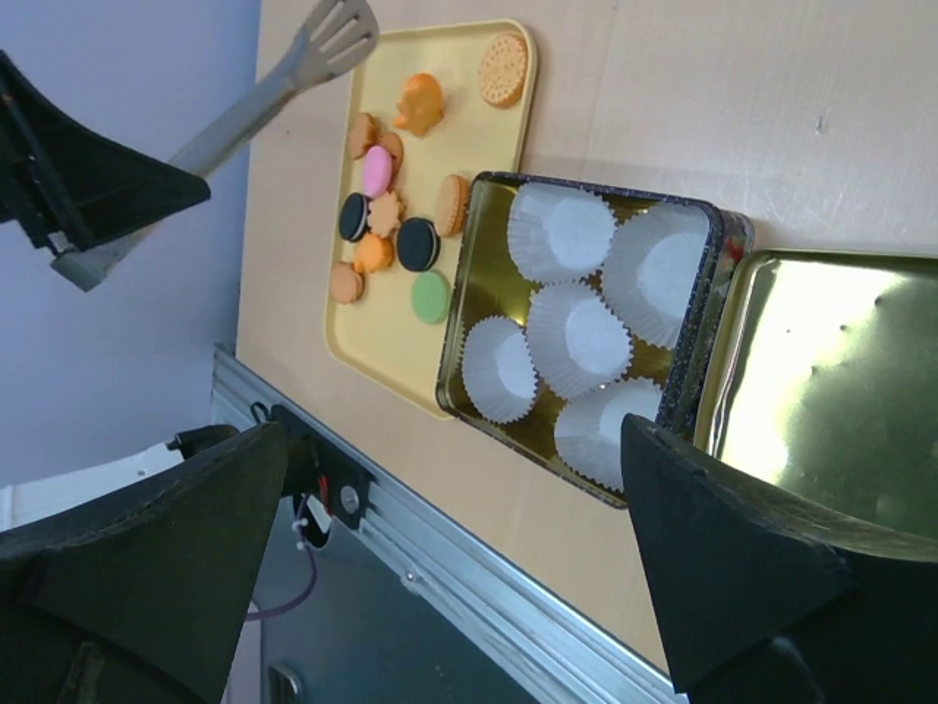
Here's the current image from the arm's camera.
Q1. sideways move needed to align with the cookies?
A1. The lateral move that lines the hand up with the cookies is 65 millimeters left.

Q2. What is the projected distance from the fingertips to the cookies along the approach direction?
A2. Along where the gripper points, the separation between its tips and the cookies is 340 millimeters.

